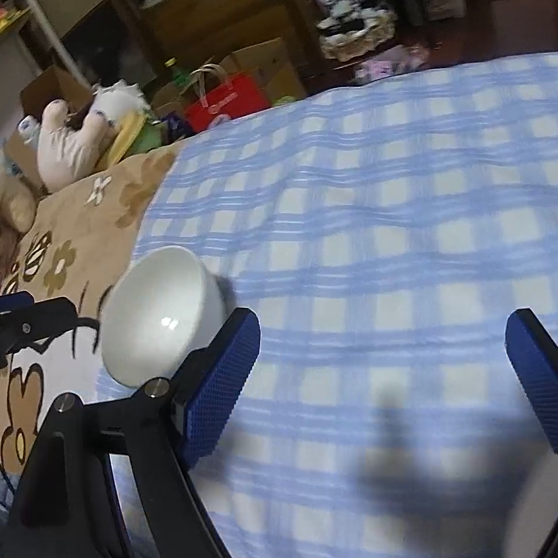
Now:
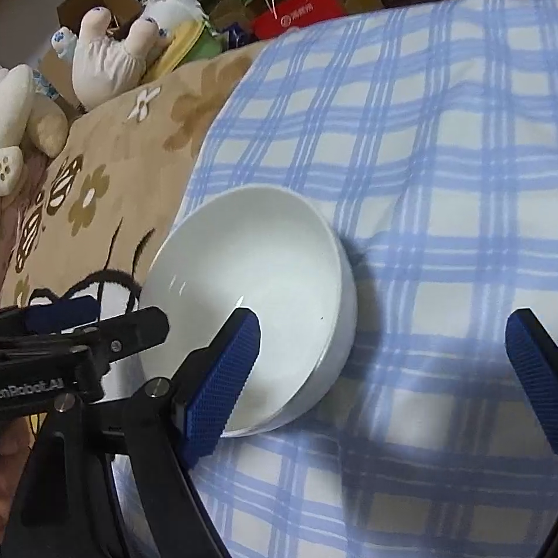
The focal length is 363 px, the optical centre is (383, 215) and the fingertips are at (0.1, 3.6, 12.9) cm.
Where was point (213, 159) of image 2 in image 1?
[149, 233]
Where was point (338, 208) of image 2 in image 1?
[221, 260]
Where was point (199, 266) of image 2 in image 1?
[138, 302]
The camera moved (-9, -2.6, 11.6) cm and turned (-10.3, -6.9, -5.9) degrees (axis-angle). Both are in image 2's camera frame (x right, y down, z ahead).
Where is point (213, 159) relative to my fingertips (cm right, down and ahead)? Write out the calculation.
Match in image 1: (149, 233)
Lens distortion: too large to triangulate
Estimated depth ≈ 29.5 cm
Right of the camera ≈ -15.1 cm
Down from the camera ≈ -5.0 cm
From the fingertips = (right, down, depth) − fingertips = (-15.1, -5.0, 29.5) − (0.1, 3.6, 12.9) = (-15.2, -8.6, 16.6) cm
Would the fingertips close on that exact spot? no
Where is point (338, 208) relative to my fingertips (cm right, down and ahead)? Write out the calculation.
Match in image 1: (221, 260)
Lens distortion: too large to triangulate
Estimated depth ≈ 23.4 cm
Right of the camera = (x − centre x) × depth ÷ focal length = (338 − 383) × 23.4 ÷ 363 = -2.9 cm
Down from the camera = (y − centre y) × depth ÷ focal length = (208 − 215) × 23.4 ÷ 363 = -0.5 cm
From the fingertips = (right, down, depth) − fingertips = (-2.9, -0.5, 23.4) − (0.1, 3.6, 12.9) = (-3.0, -4.1, 10.5) cm
Would the fingertips close on that exact spot? no
